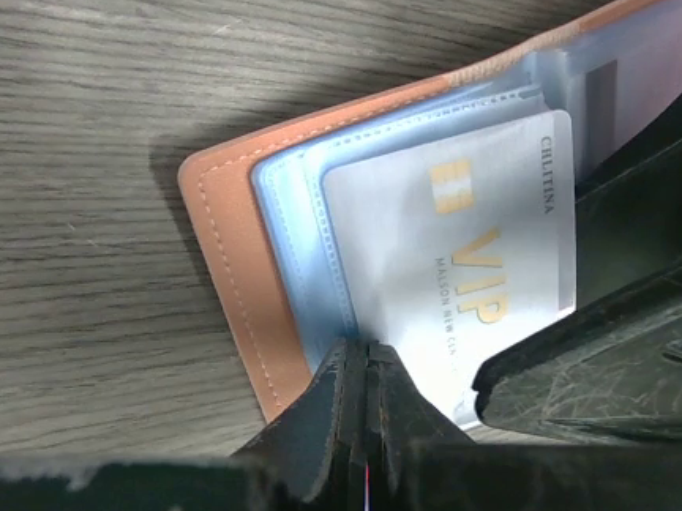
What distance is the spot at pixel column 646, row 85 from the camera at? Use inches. Depth: 6.5 inches.
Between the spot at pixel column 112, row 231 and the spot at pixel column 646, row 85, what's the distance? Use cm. Roughly 14.0 centimeters in a straight line.
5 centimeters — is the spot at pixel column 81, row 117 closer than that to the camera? no
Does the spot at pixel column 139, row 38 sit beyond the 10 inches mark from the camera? no
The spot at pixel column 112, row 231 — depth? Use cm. 11.9 centimeters.
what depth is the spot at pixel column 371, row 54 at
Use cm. I'd estimate 13.7 centimeters.
